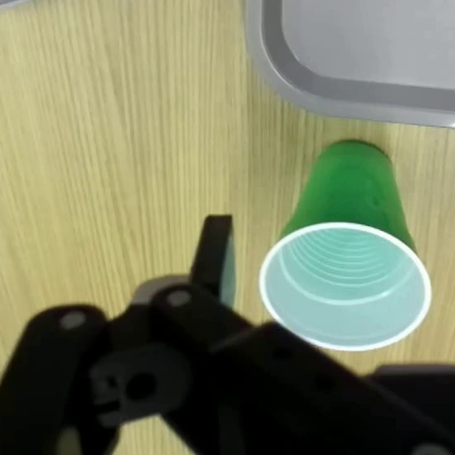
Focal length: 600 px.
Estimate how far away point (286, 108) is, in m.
0.41
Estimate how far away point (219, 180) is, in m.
0.44
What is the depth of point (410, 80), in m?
0.38
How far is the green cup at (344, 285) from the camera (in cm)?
35.3
